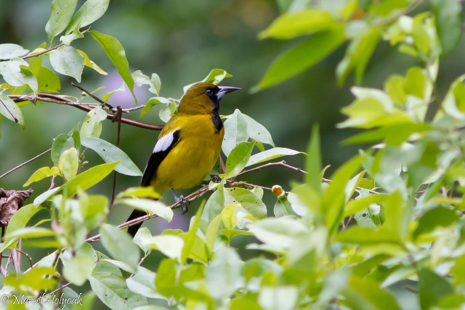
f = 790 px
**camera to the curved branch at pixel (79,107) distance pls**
71.5cm

